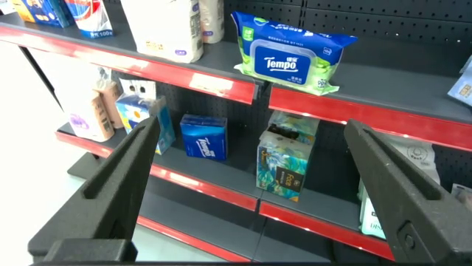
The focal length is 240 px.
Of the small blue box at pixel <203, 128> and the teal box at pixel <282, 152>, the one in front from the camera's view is the teal box.
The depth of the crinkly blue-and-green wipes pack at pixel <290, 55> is 394 mm.
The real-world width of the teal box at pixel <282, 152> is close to 133 mm.
